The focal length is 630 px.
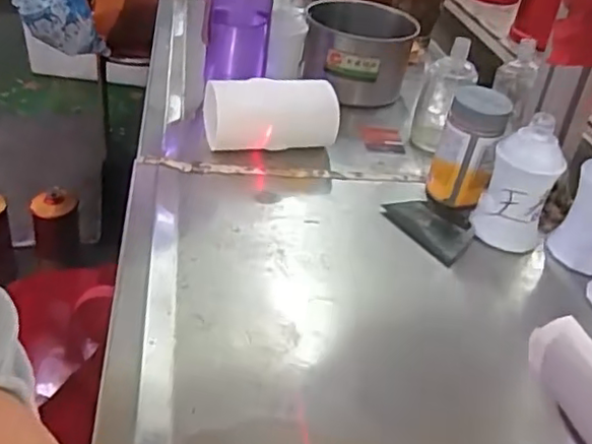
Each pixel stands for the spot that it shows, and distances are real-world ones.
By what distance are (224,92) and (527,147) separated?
29.3cm

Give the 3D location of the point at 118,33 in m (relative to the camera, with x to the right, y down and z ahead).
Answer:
(-0.457, -0.487, 1.537)

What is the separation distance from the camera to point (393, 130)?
2.345 ft

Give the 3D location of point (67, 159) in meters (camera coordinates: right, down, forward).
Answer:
(-0.668, -0.186, 1.777)

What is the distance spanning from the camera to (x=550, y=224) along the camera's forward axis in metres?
0.612

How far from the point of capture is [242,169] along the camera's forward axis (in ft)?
2.025

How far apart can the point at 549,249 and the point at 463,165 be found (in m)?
0.104

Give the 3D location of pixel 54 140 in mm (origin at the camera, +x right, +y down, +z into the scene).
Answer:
(-753, -255, 1886)

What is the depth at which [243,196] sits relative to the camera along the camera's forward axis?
59.6 centimetres

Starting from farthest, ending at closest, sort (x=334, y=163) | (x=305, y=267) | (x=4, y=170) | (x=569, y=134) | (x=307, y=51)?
1. (x=4, y=170)
2. (x=307, y=51)
3. (x=334, y=163)
4. (x=569, y=134)
5. (x=305, y=267)

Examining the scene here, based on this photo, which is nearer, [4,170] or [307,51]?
[307,51]

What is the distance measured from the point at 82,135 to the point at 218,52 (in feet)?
4.488

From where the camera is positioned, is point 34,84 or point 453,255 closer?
point 453,255

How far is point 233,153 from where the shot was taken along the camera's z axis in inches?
24.92

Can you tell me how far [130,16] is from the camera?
1.508 meters

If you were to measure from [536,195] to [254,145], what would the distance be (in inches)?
10.50

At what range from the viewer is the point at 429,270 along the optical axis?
1.808ft

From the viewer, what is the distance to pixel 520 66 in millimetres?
670

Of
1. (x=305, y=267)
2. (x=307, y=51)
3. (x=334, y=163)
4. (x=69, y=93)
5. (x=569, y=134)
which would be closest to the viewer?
(x=305, y=267)

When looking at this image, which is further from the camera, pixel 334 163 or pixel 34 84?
pixel 34 84

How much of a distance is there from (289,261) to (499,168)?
0.197m

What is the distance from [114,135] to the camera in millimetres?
2007

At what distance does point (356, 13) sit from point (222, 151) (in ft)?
1.019
